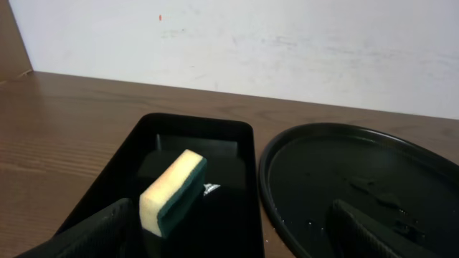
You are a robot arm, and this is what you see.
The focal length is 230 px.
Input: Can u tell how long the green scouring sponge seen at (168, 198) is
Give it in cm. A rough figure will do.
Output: 10
